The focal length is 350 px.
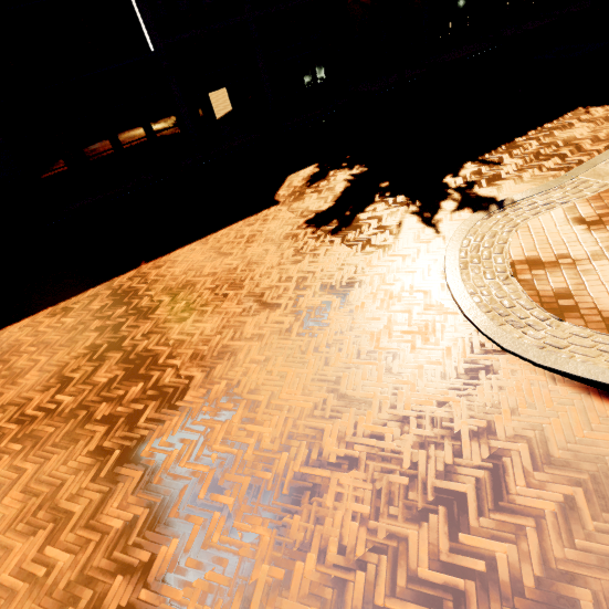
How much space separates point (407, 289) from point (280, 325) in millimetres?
2157

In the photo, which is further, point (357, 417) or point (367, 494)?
point (357, 417)

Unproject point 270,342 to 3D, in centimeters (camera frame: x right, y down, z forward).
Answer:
(-55, 59, 556)

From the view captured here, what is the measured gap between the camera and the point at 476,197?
761 centimetres

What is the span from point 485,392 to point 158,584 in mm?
3925

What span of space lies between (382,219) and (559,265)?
3.35m

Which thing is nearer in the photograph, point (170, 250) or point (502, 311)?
point (502, 311)

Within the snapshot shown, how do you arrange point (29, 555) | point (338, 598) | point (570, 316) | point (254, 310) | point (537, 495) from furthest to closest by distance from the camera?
1. point (254, 310)
2. point (570, 316)
3. point (29, 555)
4. point (537, 495)
5. point (338, 598)

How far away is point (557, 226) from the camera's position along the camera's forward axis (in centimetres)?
622

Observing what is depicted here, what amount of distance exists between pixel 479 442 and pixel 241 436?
2668mm

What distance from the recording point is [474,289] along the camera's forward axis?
5.46 metres

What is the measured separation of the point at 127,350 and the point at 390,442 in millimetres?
4684

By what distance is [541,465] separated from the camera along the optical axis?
351cm

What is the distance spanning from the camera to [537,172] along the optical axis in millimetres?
7827

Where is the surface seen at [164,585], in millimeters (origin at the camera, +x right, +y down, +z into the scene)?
(-1336, 2655, 3348)

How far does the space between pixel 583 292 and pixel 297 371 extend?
13.3 ft

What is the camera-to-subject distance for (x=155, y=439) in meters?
4.62

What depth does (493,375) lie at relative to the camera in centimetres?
434

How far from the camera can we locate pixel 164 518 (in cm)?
382

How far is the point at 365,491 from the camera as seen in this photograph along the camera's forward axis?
11.9 ft

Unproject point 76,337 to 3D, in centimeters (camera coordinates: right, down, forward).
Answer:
(-451, 65, 681)

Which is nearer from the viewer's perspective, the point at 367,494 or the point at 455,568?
the point at 455,568

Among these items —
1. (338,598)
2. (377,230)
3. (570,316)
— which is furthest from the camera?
(377,230)
